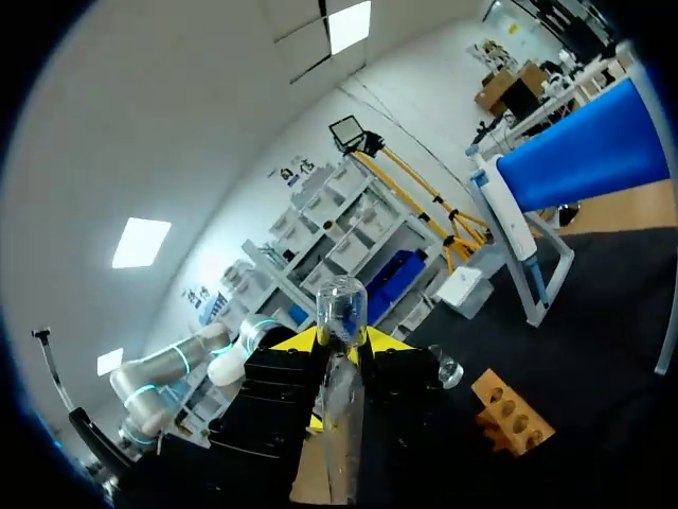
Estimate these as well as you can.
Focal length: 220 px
### Which sits in front relative to the camera, the spot at column 468, row 280 or the spot at column 262, row 91?
spot at column 468, row 280

### Quick check: how far is the spot at column 468, row 280 from the spot at column 230, row 115? I need it in cm. Roughly is fine.
210

### In this picture, how far from the camera is the spot at column 363, row 138? I need it in cm. Roughly is fine.
170

